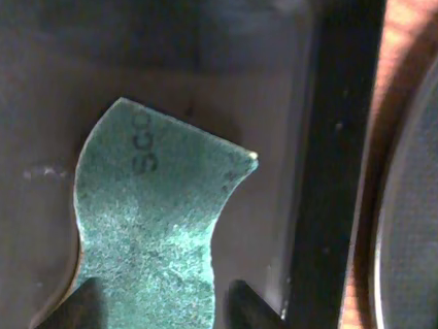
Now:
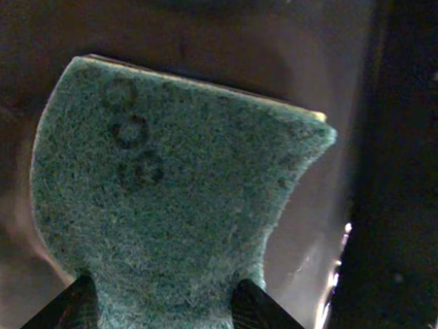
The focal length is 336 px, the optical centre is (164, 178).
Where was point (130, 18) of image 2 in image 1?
[156, 93]
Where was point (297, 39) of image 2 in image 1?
[257, 105]
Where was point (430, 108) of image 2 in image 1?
[335, 145]
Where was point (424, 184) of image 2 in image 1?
[335, 190]
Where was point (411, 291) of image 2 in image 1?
[333, 259]
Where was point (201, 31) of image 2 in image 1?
[198, 101]
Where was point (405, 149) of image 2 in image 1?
[325, 170]
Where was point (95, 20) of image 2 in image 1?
[137, 95]
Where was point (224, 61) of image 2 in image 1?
[212, 118]
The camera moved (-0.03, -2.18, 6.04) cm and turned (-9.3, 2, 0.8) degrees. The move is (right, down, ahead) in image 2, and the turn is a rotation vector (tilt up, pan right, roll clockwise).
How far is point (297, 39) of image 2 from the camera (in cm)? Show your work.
In image 1: (257, 105)
Lens distortion: small
Corrected for the turn = (257, 105) rotated by (9.3, -2, -0.8) degrees = (247, 45)
Disparity in x = 247 - 297 = -50 px
Pixels from centre = 247 - 164 = 83 px
Depth = (focal length × move right - pixels from centre × move ahead) / disparity = (336 × (-0.03) - 83 × 6.04) / (-50) = (-10.08 - 501.32) / (-50) = -511.4 / (-50) = 10.2 cm
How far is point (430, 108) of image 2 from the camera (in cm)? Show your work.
In image 1: (335, 145)
Lens distortion: small
Corrected for the turn = (335, 145) rotated by (9.3, -2, -0.8) degrees = (324, 87)
Disparity in x = 324 - 430 = -106 px
Pixels from centre = 324 - 164 = 160 px
Depth = (focal length × move right - pixels from centre × move ahead) / disparity = (336 × (-0.03) - 160 × 6.04) / (-106) = (-10.08 - 966.4) / (-106) = -976.48 / (-106) = 9.2 cm
